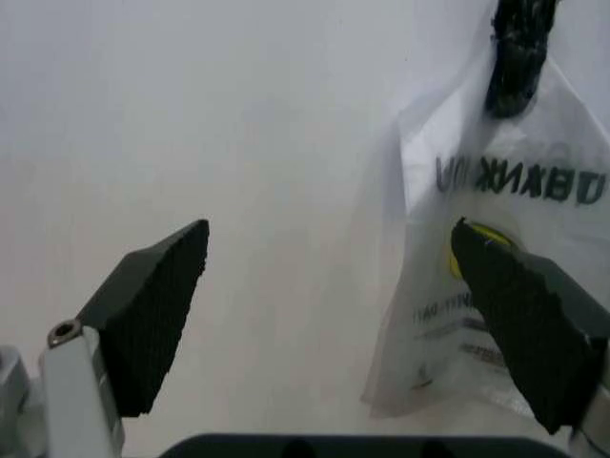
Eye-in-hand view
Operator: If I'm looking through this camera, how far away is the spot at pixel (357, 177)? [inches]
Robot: I'd estimate 16.7 inches.
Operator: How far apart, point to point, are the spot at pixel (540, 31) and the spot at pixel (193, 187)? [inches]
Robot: Roughly 17.7 inches in a straight line.
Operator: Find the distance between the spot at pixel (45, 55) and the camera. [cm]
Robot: Approximately 37.9 centimetres.
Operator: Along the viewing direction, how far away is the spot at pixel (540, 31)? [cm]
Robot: The camera is 35.4 centimetres from the spot at pixel (540, 31).
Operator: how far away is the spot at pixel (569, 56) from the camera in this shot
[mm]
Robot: I'd estimate 397 millimetres.
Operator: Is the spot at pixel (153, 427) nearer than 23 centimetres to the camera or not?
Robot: No.
